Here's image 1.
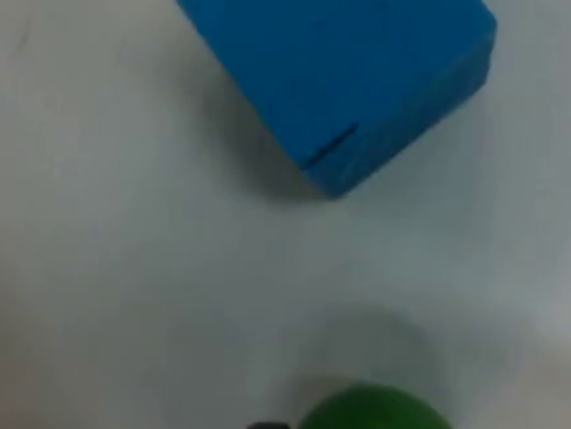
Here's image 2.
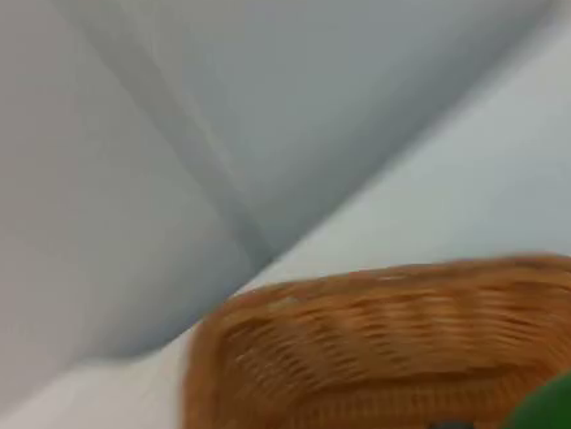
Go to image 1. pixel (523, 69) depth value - 20.6 cm
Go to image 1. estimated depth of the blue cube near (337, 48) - 16.6 cm
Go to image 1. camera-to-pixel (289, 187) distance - 21.4 cm
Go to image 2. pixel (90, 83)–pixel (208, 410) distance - 16.2 cm
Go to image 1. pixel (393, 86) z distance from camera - 16.3 cm
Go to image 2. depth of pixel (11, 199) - 38.9 cm
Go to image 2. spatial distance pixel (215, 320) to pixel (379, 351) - 8.3 cm
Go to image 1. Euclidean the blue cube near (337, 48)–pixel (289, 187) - 5.6 cm
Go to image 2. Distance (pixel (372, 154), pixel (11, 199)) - 24.9 cm
